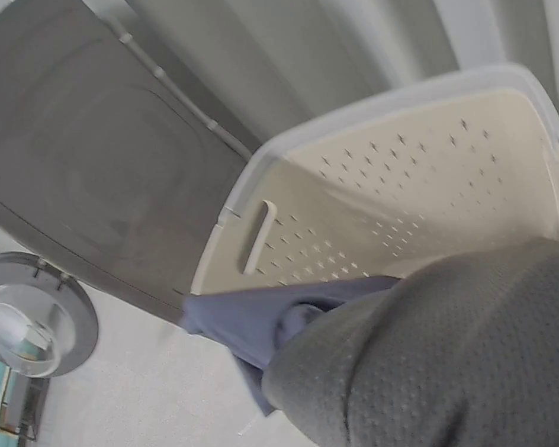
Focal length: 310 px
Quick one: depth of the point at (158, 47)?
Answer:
67.6cm
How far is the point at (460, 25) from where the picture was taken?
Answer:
42.8cm
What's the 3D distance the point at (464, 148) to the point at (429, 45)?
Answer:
30.3cm
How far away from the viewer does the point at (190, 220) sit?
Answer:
65.8cm
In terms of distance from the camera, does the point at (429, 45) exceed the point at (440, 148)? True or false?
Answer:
True
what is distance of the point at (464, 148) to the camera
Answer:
31.6cm
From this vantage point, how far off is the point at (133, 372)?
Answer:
127.2cm
